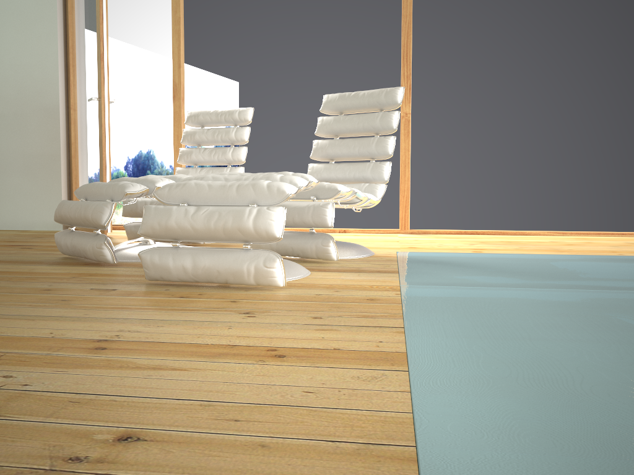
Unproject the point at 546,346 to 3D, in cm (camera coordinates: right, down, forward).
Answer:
(53, 29, 128)

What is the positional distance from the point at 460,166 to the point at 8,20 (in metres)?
3.92

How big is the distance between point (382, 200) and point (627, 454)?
3.69 metres

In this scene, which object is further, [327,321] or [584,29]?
[584,29]

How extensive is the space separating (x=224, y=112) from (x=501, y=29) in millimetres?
2218

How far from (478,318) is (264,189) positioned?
90 cm

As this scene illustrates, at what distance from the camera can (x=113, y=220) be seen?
74.3ft

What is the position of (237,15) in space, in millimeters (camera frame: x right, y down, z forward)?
(-649, -1682, 4479)

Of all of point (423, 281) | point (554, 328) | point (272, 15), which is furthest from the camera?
point (272, 15)

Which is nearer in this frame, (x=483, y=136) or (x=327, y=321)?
(x=327, y=321)

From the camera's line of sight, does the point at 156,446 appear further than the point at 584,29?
No

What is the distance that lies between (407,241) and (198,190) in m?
2.00

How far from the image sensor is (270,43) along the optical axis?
4460 mm

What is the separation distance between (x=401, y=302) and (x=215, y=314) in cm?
61

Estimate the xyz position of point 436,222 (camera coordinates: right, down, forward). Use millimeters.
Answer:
(954, 15, 4370)

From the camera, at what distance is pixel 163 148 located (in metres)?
25.5

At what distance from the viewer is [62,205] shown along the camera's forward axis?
2.78 metres

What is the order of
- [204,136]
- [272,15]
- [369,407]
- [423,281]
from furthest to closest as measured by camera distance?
[272,15], [204,136], [423,281], [369,407]

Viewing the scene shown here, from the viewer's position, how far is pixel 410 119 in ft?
14.2

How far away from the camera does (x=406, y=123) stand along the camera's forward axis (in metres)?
4.33

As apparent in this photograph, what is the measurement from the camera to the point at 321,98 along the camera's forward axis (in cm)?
443

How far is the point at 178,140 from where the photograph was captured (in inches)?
181

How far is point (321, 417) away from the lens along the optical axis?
88 cm
